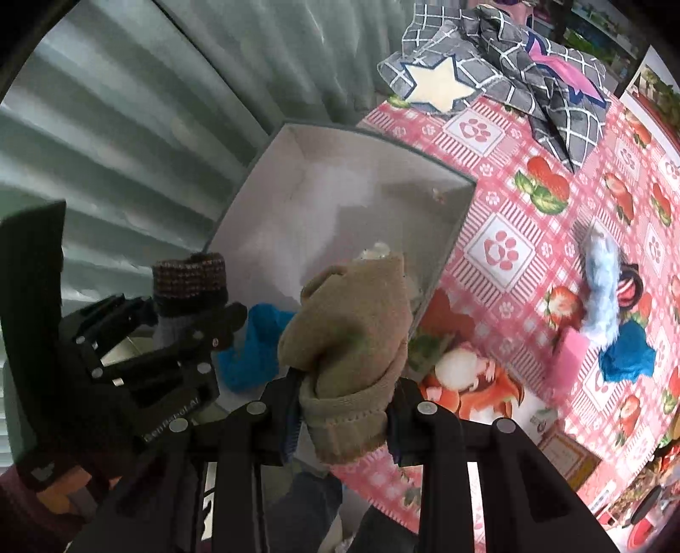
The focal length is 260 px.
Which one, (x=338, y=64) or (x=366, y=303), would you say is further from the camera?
(x=338, y=64)

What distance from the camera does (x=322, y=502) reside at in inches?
15.00

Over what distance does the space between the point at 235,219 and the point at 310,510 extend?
0.481 m

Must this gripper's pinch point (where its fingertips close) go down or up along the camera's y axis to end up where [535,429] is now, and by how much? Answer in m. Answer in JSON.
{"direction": "down", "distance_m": 0.097}

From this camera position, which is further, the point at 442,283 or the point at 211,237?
the point at 442,283

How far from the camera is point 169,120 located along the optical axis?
0.393 metres

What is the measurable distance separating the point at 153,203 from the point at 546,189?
2.648 feet

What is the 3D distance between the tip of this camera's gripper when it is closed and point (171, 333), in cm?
10.7

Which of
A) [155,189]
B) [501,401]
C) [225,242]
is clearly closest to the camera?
[501,401]

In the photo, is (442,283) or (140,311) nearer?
(140,311)

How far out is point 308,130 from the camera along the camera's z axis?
0.763 ft

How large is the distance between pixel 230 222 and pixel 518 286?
32.1 cm

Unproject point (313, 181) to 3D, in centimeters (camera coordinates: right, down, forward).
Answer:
(-3.9, -14.0, 31.7)

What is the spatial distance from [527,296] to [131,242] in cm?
85.4

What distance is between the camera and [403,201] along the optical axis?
0.288 meters

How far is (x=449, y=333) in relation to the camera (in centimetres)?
26.6

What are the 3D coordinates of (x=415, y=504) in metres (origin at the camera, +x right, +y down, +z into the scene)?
(0.089, 0.264, 0.232)

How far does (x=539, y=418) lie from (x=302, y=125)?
37.2 centimetres

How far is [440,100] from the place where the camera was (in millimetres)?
286

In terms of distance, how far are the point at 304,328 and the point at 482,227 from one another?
10.45 inches

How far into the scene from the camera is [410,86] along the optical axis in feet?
0.956

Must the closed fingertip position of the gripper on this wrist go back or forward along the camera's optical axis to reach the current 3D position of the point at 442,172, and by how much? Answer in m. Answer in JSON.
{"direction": "forward", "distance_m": 0.071}

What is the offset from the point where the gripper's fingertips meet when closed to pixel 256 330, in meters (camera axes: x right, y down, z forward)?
(-0.099, 0.009, 0.155)

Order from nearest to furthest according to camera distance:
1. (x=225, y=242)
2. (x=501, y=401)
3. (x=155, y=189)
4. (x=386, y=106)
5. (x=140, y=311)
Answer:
(x=140, y=311) < (x=501, y=401) < (x=225, y=242) < (x=386, y=106) < (x=155, y=189)

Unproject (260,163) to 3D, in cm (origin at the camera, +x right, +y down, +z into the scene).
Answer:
(-8.4, -12.8, 23.5)

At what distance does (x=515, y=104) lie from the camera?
0.812 feet

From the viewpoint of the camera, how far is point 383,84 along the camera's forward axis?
0.828 m
